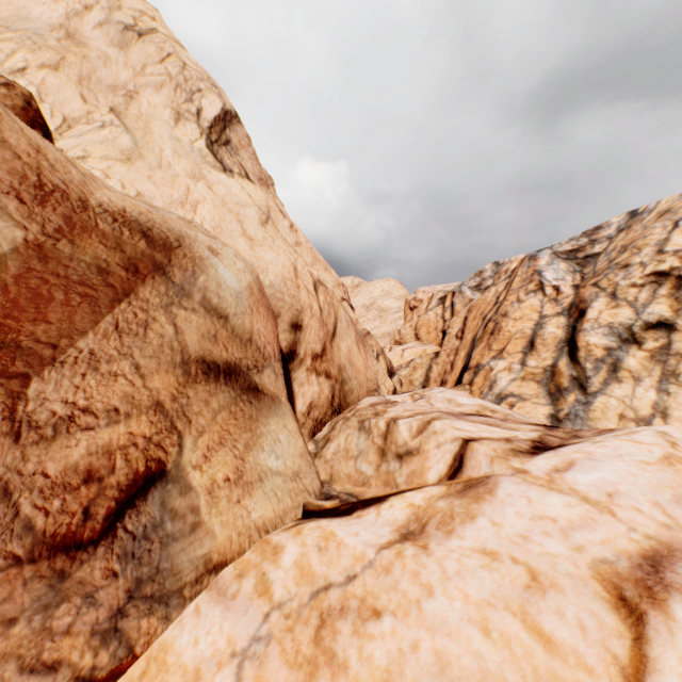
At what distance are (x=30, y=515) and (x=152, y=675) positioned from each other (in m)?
1.91

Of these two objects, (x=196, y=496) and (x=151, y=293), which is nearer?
(x=196, y=496)

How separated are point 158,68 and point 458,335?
2131 cm

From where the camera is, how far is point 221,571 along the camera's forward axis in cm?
400

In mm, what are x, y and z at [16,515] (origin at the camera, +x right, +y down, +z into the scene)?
(-2565, 1377, 2695)

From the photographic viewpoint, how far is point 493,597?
255cm

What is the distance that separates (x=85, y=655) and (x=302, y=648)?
76.2 inches

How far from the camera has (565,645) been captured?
87.7 inches

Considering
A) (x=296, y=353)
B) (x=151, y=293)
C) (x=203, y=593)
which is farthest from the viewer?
(x=296, y=353)

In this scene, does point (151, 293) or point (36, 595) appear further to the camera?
point (151, 293)

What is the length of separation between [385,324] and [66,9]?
124 ft

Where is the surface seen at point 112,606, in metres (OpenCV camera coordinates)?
(-2.12, 2.47, 3.17)

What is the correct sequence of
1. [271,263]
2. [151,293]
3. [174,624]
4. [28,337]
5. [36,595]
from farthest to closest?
1. [271,263]
2. [151,293]
3. [174,624]
4. [28,337]
5. [36,595]

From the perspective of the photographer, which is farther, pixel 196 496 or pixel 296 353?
pixel 296 353

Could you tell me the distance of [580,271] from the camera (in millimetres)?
17516

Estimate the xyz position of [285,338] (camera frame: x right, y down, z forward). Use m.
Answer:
(-1.31, -0.06, 7.97)

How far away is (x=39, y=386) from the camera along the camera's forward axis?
10.5 ft

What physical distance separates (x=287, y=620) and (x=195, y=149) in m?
11.1

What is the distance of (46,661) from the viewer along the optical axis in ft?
9.27

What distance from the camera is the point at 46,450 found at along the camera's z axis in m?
3.03

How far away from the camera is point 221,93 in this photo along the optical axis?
11461 millimetres

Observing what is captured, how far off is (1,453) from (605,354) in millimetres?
15770

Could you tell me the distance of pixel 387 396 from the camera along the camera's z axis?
8.76 m
